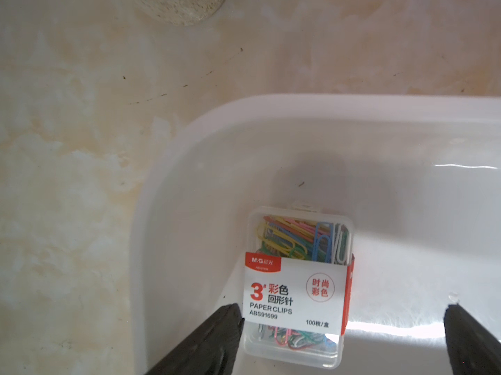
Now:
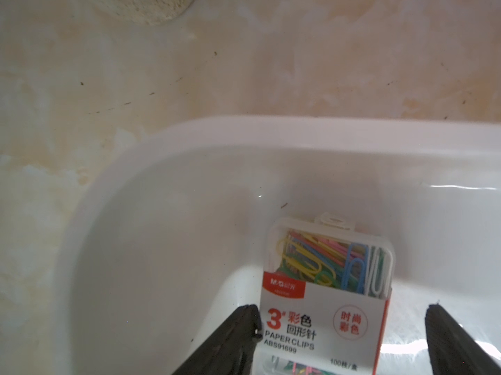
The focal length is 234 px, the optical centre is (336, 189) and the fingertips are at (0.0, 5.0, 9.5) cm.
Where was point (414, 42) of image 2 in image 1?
[417, 37]
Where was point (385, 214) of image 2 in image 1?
[389, 191]
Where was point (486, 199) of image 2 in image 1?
[484, 177]
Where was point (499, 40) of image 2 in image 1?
[494, 34]
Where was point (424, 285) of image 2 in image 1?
[416, 260]
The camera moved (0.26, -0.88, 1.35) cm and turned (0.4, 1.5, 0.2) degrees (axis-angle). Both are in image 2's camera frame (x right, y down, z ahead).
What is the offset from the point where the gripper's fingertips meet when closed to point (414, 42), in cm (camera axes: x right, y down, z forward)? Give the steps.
Same point in image 1: (417, 37)
Lens distortion: small
With the camera's turn undone = (417, 37) rotated by (-0.4, -1.5, -0.2) degrees = (409, 40)
Parallax in x = 409 - 414 = -5 px, too small to triangulate
Estimated depth ≈ 9.8 cm
Right of the camera ≈ 3.3 cm
Down from the camera ≈ -5.8 cm
Offset = (right, down, depth) - fingertips = (3.3, -5.8, 9.8) - (0.0, 5.0, 9.5) = (3.3, -10.8, 0.3) cm
Is that point where the fingertips would close? no
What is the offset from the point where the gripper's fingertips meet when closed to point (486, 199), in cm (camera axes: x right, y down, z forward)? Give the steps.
Same point in image 1: (484, 177)
Lens distortion: small, but non-square pixels can throw off triangulation
Estimated depth ≈ 10.0 cm
Right of the camera = (x - centre x) · depth / focal length = (486 - 336) · 10.0 / 234 = 6.4 cm
Down from the camera = (y - centre y) · depth / focal length = (199 - 189) · 10.0 / 234 = 0.4 cm
Offset = (right, down, depth) - fingertips = (6.4, 0.4, 10.0) - (0.0, 5.0, 9.5) = (6.4, -4.6, 0.5) cm
Is that point where the fingertips would close? no
